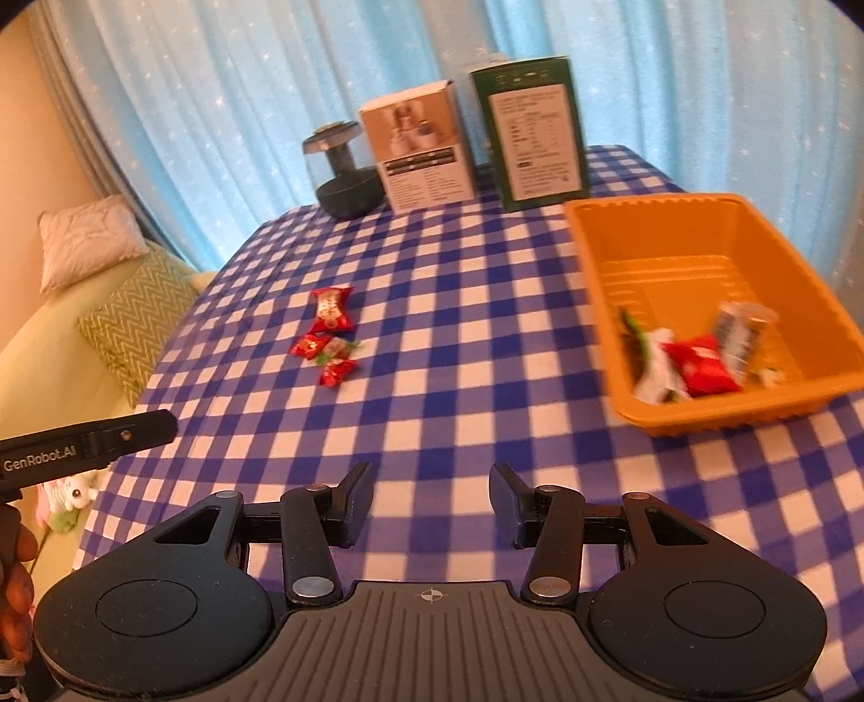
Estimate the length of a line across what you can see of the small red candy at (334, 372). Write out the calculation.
True size: about 3.3 cm
Opposite edges: (323, 384), (347, 358)
Apparent size = sqrt((347 - 323)^2 + (384 - 358)^2) = 35 px
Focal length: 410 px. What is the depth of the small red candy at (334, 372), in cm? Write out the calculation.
Depth = focal length * true size / apparent size = 410 * 3.3 / 35 = 38.7 cm
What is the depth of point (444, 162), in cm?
54.2
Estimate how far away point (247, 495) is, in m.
0.310
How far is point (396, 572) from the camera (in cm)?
23.6
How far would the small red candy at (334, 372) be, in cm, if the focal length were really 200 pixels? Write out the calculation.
Depth = focal length * true size / apparent size = 200 * 3.3 / 35 = 18.9 cm
